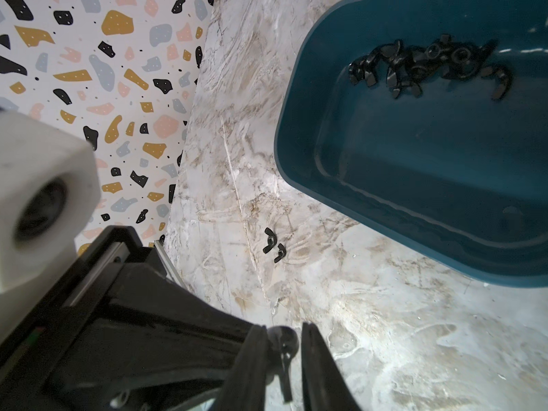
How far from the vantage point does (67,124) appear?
50.5 centimetres

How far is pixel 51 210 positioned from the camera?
7.0cm

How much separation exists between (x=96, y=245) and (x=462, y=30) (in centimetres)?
28.4

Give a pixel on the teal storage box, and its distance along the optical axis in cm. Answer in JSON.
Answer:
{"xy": [422, 178], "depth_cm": 19.9}

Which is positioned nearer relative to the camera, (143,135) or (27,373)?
(27,373)

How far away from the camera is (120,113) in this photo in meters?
0.55

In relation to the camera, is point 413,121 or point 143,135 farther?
point 143,135

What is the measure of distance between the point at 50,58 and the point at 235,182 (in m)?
0.42

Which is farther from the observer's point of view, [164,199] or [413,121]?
[164,199]

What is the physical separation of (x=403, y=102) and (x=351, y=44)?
0.264ft

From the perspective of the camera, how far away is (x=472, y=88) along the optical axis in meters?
0.18

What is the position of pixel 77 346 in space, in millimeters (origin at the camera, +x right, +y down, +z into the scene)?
(-71, 48, 87)

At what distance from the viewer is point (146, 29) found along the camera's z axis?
526 millimetres

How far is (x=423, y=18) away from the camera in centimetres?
17.8

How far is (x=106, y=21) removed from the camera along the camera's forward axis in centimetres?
48.5

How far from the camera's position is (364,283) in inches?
9.24

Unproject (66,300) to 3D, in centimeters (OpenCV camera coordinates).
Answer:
(-8.9, 3.8, 10.3)

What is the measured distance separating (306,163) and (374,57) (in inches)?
4.72
